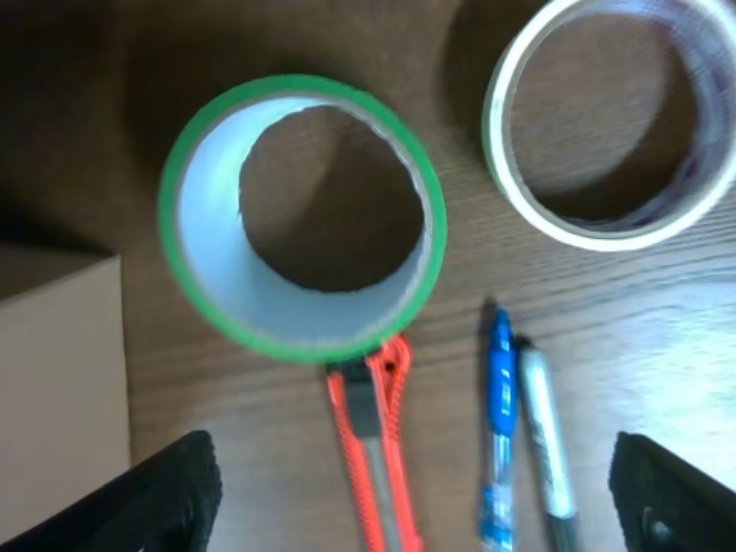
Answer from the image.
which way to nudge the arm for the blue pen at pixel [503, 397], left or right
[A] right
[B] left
[A] right
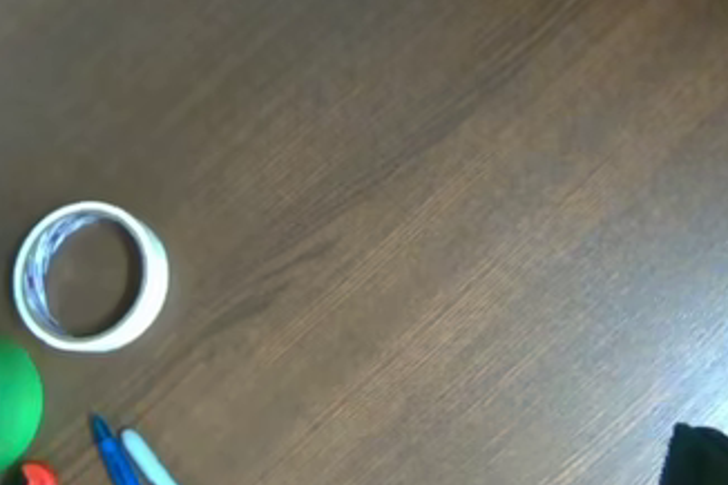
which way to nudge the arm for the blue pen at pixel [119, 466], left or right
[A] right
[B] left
[B] left
